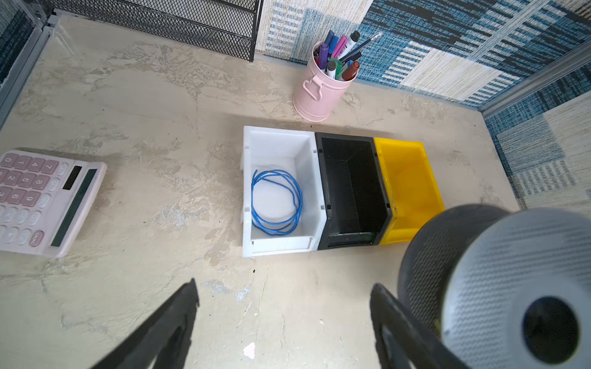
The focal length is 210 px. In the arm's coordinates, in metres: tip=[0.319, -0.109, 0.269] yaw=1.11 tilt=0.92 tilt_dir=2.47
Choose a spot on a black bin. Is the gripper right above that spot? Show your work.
Black bin: at (355, 197)
Spot straight below the gripper: (236, 284)
Gap right in the image ≈ 0.223 m
Gap up in the image ≈ 0.146 m
Image right, in the arm's axes = (cos(yaw), sin(yaw)) = (cos(1.11), sin(1.11)) = (0.445, 0.896)
Image up, in the arm's axes = (-sin(yaw), cos(yaw)) = (-0.896, 0.445)
Move = gap right × image right + gap up × image up = 0.223 × (0.445, 0.896) + 0.146 × (-0.896, 0.445) = (-0.032, 0.265) m
Target = tip + move = (0.319, -0.109) + (-0.032, 0.265) = (0.287, 0.156) m
Distance to move = √((-0.032)² + 0.265²) = 0.267 m
Lined up (within 0.02 m)? 0.267 ≥ 0.02, so no
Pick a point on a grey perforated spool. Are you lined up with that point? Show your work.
Grey perforated spool: at (526, 262)
Spot straight below the gripper: (236, 284)
Gap right in the image ≈ 0.235 m
Gap up in the image ≈ 0.019 m
Image right, in the arm's axes = (cos(yaw), sin(yaw)) = (cos(1.11), sin(1.11)) = (0.445, 0.896)
Image up, in the arm's axes = (-sin(yaw), cos(yaw)) = (-0.896, 0.445)
Move = gap right × image right + gap up × image up = 0.235 × (0.445, 0.896) + 0.019 × (-0.896, 0.445) = (0.088, 0.219) m
Target = tip + move = (0.319, -0.109) + (0.088, 0.219) = (0.407, 0.110) m
Distance to move = √(0.088² + 0.219²) = 0.236 m
Lined up (within 0.02 m)? 0.236 ≥ 0.02, so no
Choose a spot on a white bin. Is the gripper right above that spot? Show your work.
White bin: at (274, 149)
Spot straight below the gripper: (236, 284)
Gap right in the image ≈ 0.045 m
Gap up in the image ≈ 0.208 m
Image right, in the arm's axes = (cos(yaw), sin(yaw)) = (cos(1.11), sin(1.11)) = (0.445, 0.896)
Image up, in the arm's axes = (-sin(yaw), cos(yaw)) = (-0.896, 0.445)
Move = gap right × image right + gap up × image up = 0.045 × (0.445, 0.896) + 0.208 × (-0.896, 0.445) = (-0.166, 0.133) m
Target = tip + move = (0.319, -0.109) + (-0.166, 0.133) = (0.153, 0.024) m
Distance to move = √((-0.166)² + 0.133²) = 0.213 m
Lined up (within 0.02 m)? 0.213 ≥ 0.02, so no
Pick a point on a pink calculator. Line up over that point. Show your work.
Pink calculator: at (48, 186)
Spot straight below the gripper: (236, 284)
Gap right in the image ≈ -0.259 m
Gap up in the image ≈ 0.114 m
Image right, in the arm's axes = (cos(yaw), sin(yaw)) = (cos(1.11), sin(1.11)) = (0.445, 0.896)
Image up, in the arm's axes = (-sin(yaw), cos(yaw)) = (-0.896, 0.445)
Move = gap right × image right + gap up × image up = -0.259 × (0.445, 0.896) + 0.114 × (-0.896, 0.445) = (-0.217, -0.181) m
Target = tip + move = (0.319, -0.109) + (-0.217, -0.181) = (0.102, -0.290) m
Distance to move = √((-0.217)² + (-0.181)²) = 0.283 m
Lined up before the move (within 0.02 m)? 0.283 ≥ 0.02, so no
